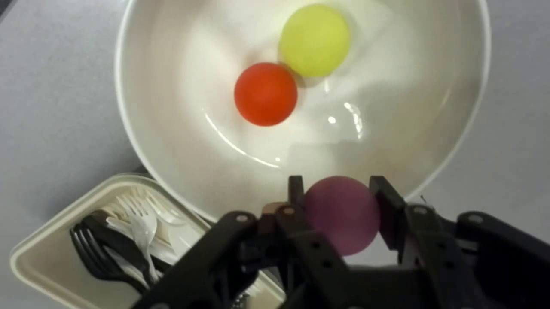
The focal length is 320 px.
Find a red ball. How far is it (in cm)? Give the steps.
Position in the image: (265, 94)
Endpoints: (233, 94), (297, 94)
Apparent size = 297 - 233 = 64 px
Real size ≈ 4.0 cm
Distance = focal length * real size / apparent size = 320 * 4.0 / 64 = 20.0 cm
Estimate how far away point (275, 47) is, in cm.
19.9
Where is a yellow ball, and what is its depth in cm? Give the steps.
Position in the image: (315, 40)
Endpoints: (288, 19), (343, 60)
Apparent size = sqrt((343 - 288)^2 + (60 - 19)^2) = 69 px
Real size ≈ 3.9 cm
Distance = focal length * real size / apparent size = 320 * 3.9 / 69 = 18.1 cm
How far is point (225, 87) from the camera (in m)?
0.202
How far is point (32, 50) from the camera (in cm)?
20.6
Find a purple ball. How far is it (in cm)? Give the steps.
Position in the image: (341, 217)
Endpoints: (315, 183), (373, 240)
Apparent size = sqrt((373 - 315)^2 + (240 - 183)^2) = 81 px
Real size ≈ 3.7 cm
Distance = focal length * real size / apparent size = 320 * 3.7 / 81 = 14.6 cm
